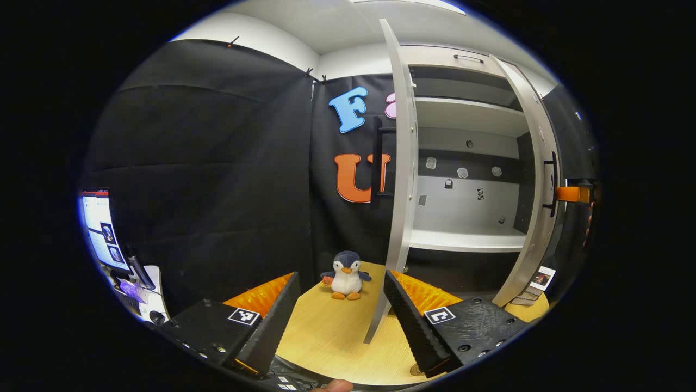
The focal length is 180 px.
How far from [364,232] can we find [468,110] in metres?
0.857

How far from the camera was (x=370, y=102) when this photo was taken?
0.906 metres

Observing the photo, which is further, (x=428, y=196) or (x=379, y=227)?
(x=379, y=227)

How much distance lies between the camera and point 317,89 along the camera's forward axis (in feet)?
3.242

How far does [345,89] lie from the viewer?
3.100ft

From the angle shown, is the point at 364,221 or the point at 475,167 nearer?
the point at 475,167

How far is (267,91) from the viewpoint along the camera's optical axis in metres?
0.674

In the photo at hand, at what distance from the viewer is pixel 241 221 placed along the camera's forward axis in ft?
2.291

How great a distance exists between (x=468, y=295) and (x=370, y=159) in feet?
2.815

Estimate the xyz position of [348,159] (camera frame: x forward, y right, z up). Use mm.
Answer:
(974, 11, 257)

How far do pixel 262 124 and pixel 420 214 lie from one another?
2.863 ft

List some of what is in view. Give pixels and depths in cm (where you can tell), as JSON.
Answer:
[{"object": "wooden table", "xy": [326, 337]}, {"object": "small toy penguin", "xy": [346, 275], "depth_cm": 60.6}, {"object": "cabinet", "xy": [467, 163], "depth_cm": 55.6}]

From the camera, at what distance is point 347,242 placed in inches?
40.82

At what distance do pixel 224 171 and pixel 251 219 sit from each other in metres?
0.290

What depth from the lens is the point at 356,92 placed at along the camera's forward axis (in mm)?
920

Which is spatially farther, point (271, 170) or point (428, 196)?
point (271, 170)

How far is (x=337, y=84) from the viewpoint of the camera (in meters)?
0.959

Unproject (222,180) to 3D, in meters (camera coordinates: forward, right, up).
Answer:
(0.613, -0.537, 0.090)
